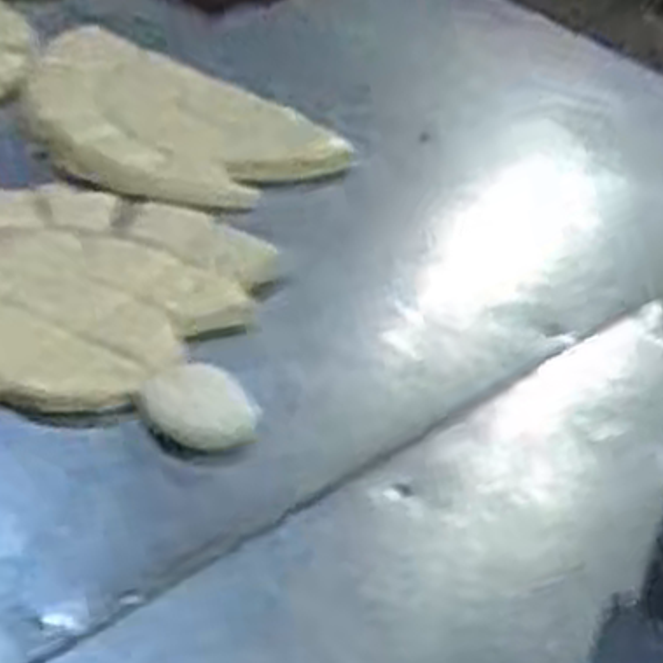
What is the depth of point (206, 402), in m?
0.773
